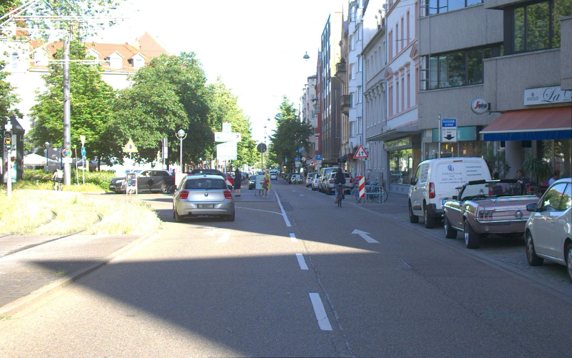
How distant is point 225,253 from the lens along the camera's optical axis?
1856 centimetres

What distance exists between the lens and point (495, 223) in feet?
63.4

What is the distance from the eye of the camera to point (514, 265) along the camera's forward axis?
16.8m

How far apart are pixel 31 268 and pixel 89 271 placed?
88 centimetres

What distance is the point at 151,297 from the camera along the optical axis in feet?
39.8

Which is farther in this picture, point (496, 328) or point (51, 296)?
point (51, 296)

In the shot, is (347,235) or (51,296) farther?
(347,235)

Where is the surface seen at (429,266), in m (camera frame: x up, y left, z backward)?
(-1.47, -2.36, -16.61)

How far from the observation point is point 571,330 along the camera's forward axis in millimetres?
10203

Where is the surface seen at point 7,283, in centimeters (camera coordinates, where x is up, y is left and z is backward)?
(-136, 350, -1294)

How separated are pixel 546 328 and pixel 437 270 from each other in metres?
5.64

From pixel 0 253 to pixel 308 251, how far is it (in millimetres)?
5527

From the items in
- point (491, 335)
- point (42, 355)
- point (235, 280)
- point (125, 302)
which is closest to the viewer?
point (42, 355)

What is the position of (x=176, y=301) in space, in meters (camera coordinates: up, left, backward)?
(-1.44, 1.24, -11.76)

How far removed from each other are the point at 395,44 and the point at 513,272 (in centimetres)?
6076

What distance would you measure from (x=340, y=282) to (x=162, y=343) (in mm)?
5473

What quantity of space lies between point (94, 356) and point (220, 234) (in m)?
15.8

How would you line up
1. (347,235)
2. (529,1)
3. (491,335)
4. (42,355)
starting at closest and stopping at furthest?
1. (42,355)
2. (491,335)
3. (347,235)
4. (529,1)

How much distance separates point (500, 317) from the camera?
1103 cm

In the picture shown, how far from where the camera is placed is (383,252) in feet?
62.2

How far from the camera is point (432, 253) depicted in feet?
62.5

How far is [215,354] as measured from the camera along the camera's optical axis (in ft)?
27.9

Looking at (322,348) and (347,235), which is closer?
(322,348)
